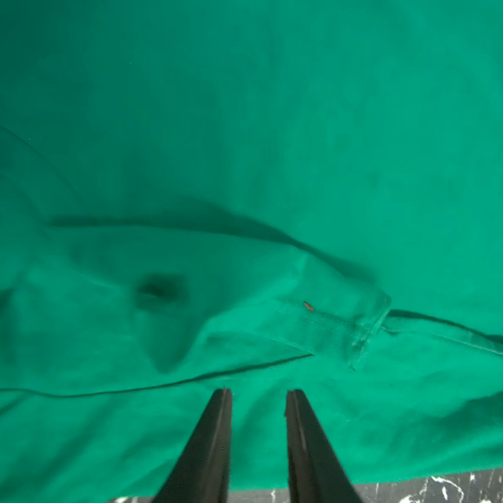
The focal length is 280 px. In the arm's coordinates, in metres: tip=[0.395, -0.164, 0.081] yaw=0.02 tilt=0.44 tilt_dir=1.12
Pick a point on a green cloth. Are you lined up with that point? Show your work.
Green cloth: pixel (149, 172)
Where the gripper would land: (238, 332)
Offset right in the image ≈ -0.045 m
Offset up in the image ≈ 0.081 m
Image right, in the arm's axes = (cos(yaw), sin(yaw)) = (cos(0.02), sin(0.02)) = (1.000, 0.020)
Image up, in the arm's axes = (-sin(yaw), cos(yaw)) = (-0.020, 1.000)
Move = offset right × image right + offset up × image up = -0.045 × (1.000, 0.020) + 0.081 × (-0.020, 1.000) = (-0.047, 0.080) m
Target = tip + move = (0.395, -0.164) + (-0.047, 0.080) = (0.348, -0.084) m
Distance to move = √((-0.047)² + 0.080²) = 0.093 m
Lined up (within 0.02 m)? 0.093 ≥ 0.02, so no
